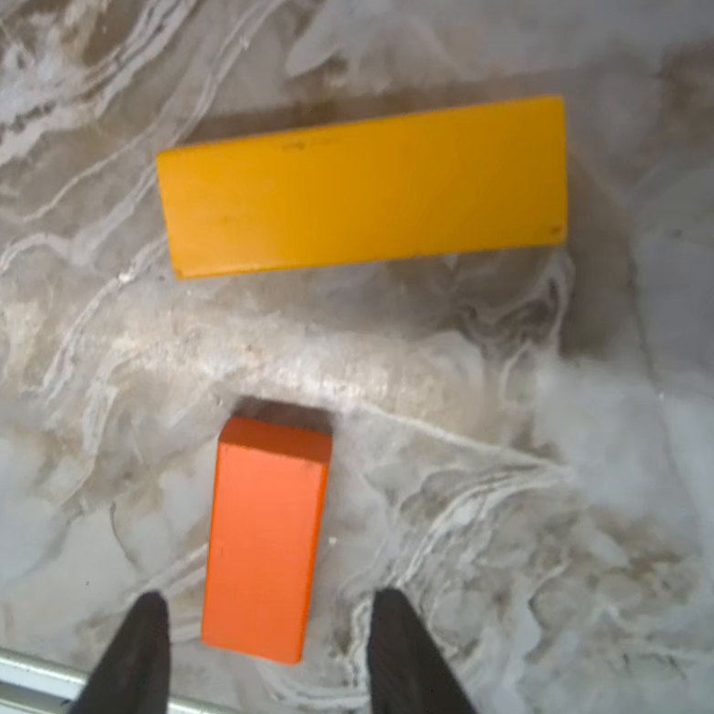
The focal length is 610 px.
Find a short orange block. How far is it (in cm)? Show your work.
Location: (267, 537)
Opposite edges: (245, 654), (278, 425)
Apparent size = sqrt((278 - 245)**2 + (654 - 425)**2) = 231 px
True size ~ 6.2 cm
Depth = focal length * true size / apparent size = 610 * 6.2 / 231 = 16.4 cm
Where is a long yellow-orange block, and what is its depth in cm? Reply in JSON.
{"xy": [362, 186], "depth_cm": 13.6}
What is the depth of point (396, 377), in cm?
16.1
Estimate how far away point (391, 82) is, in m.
0.145
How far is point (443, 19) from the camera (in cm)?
14.0
